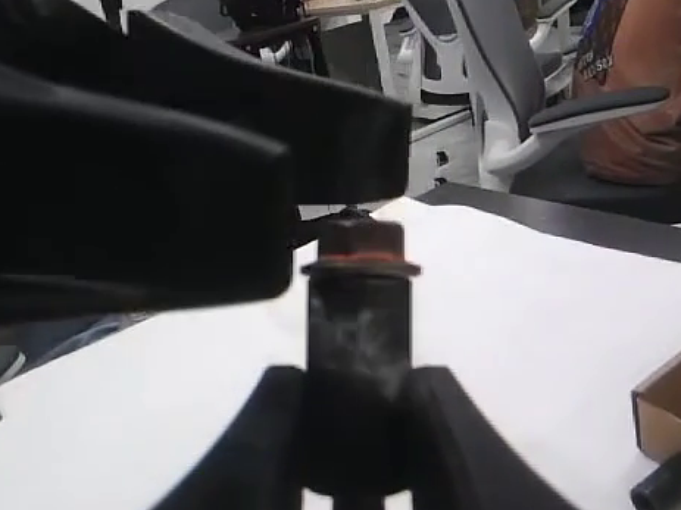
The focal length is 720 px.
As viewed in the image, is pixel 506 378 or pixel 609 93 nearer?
pixel 506 378

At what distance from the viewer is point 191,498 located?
0.080m

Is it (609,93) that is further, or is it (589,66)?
(589,66)

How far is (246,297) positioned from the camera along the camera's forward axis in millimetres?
100

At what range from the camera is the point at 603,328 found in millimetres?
524

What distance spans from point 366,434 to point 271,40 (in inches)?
79.76

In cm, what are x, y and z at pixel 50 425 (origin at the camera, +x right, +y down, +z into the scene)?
(-22.1, 13.0, 56.9)

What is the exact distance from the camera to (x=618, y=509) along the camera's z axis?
375 millimetres

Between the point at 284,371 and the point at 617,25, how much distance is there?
1.442m

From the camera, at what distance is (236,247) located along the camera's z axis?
98 mm

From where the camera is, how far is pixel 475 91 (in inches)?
59.14

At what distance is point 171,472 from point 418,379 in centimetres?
41.1

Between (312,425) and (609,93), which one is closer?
(312,425)

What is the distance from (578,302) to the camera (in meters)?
0.563

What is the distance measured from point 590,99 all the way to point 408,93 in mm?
1856

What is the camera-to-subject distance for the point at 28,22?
16.2cm

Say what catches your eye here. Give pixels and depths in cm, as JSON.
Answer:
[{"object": "loose sleeve", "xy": [664, 484], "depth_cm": 36.5}, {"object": "dark sleeve", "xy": [358, 369], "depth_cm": 11.3}, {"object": "rusty bolt", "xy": [358, 249], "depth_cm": 12.1}]

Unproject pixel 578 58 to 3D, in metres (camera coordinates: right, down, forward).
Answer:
(0.493, -0.408, 1.469)
